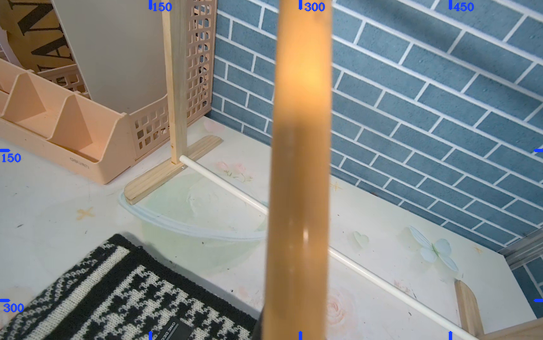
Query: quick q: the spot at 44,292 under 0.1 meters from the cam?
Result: Nope
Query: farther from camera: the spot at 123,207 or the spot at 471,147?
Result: The spot at 471,147
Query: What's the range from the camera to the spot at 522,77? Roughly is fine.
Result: 0.35 meters
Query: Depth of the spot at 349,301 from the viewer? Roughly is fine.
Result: 0.33 meters
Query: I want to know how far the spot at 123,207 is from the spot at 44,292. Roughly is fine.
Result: 0.13 meters
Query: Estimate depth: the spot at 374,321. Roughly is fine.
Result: 0.32 meters
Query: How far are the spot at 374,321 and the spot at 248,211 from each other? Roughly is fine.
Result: 0.26 meters
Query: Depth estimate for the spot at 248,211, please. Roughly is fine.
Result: 0.40 meters
